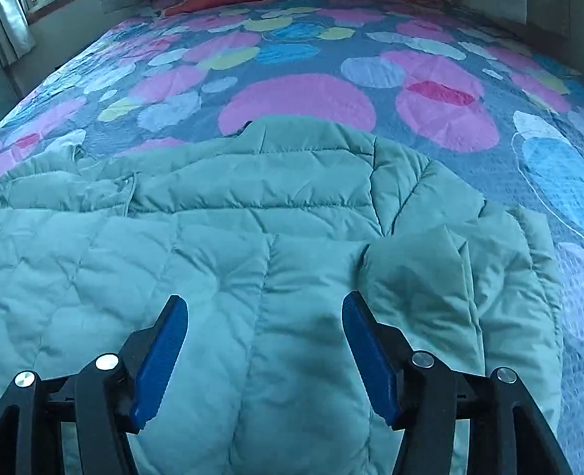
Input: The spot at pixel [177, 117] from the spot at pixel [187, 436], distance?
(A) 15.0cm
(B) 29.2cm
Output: (B) 29.2cm
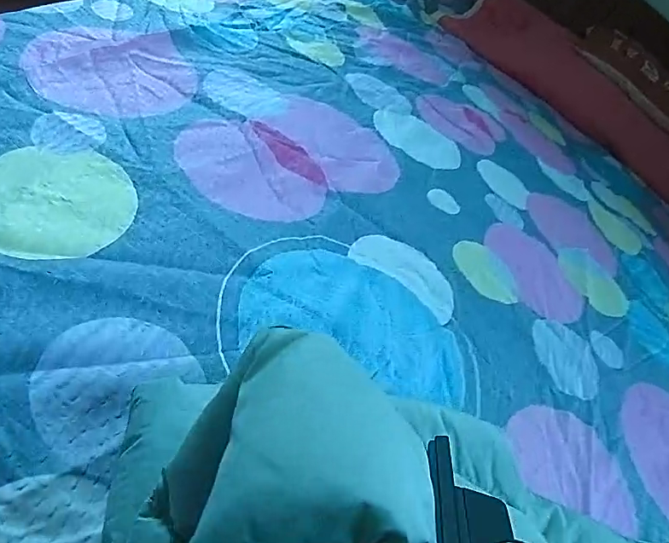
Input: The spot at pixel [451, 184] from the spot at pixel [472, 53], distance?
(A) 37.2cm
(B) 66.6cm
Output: (B) 66.6cm
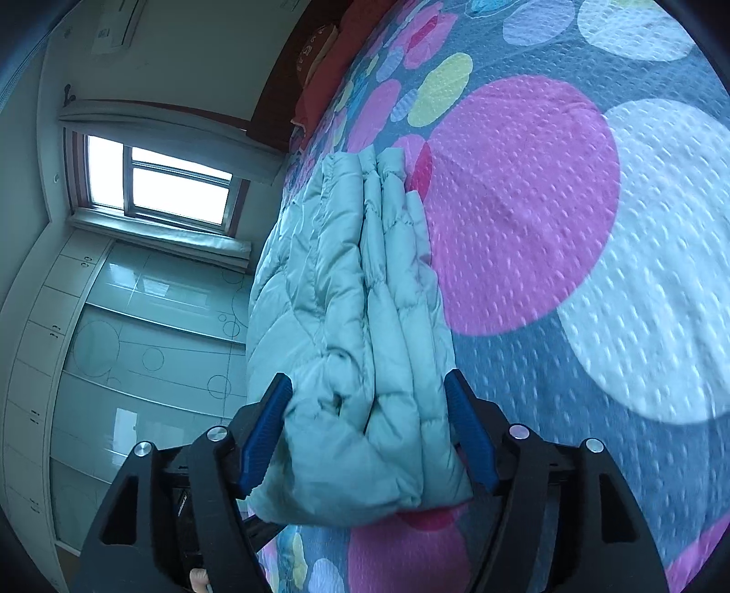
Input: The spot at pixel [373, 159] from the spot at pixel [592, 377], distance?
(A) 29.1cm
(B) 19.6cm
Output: (B) 19.6cm
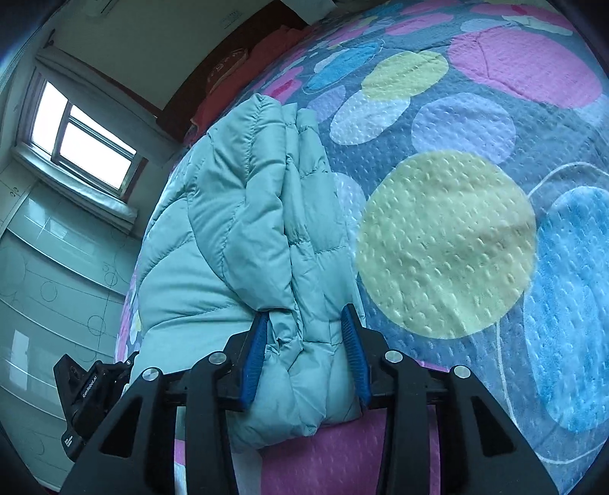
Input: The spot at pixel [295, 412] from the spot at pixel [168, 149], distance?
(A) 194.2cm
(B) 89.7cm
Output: (A) 194.2cm
